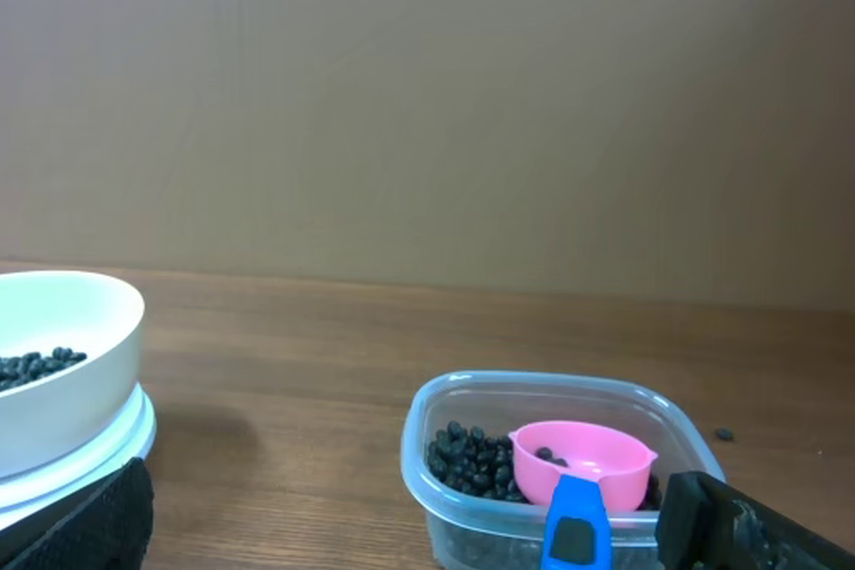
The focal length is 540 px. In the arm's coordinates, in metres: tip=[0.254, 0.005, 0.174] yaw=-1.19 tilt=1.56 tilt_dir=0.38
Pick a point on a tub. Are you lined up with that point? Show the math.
Tub: at (446, 524)
Spot straight below the gripper: below the picture
Gap right in the picture ≈ 0.021 m
Gap up in the picture ≈ 0.123 m
Picture right, in the arm's axes = (cos(yaw), sin(yaw)) = (cos(-1.19), sin(-1.19)) = (0.372, -0.928)
Picture up, in the arm's axes = (-sin(yaw), cos(yaw)) = (0.928, 0.372)
Move = gap right * picture right + gap up * picture up = 0.021 * (0.372, -0.928) + 0.123 * (0.928, 0.372) = (0.122, 0.026) m
Target = tip + move = (0.254, 0.005) + (0.122, 0.026) = (0.376, 0.031) m
Distance to move = sqrt(0.122^2 + 0.026^2) = 0.125 m
Lined up (within 0.02 m)? 0.125 >= 0.02, so no
